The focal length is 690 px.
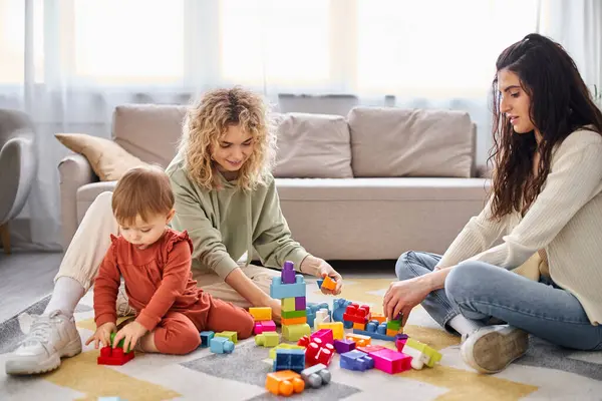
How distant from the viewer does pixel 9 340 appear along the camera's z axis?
198cm

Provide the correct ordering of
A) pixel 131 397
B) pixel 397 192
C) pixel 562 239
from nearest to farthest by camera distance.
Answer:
1. pixel 131 397
2. pixel 562 239
3. pixel 397 192

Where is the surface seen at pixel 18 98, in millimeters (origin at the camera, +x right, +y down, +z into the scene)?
(-1625, -586, 3994)

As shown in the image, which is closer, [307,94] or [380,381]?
[380,381]

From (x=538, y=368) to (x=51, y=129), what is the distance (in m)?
3.18

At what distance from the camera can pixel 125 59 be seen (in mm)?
4070

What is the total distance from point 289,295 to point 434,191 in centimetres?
154

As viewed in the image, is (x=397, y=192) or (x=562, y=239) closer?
(x=562, y=239)

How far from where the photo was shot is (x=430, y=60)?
4203 millimetres

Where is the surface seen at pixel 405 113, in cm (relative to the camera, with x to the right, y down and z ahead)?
(59, -49, 392)

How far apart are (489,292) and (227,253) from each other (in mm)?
776

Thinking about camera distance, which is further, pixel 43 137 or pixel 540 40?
pixel 43 137

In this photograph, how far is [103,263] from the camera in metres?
1.83

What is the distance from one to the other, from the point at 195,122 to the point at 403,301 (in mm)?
840

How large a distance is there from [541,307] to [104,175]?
2197 mm

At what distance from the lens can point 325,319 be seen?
2035mm

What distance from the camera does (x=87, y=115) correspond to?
13.3 ft

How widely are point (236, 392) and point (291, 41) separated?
298cm

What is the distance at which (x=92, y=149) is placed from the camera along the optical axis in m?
3.31

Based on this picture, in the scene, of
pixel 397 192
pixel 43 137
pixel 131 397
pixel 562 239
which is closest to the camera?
pixel 131 397

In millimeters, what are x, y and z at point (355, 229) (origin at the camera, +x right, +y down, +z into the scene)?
(251, 131, 3182)

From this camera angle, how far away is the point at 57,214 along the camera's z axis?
403cm

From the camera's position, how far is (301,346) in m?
1.75
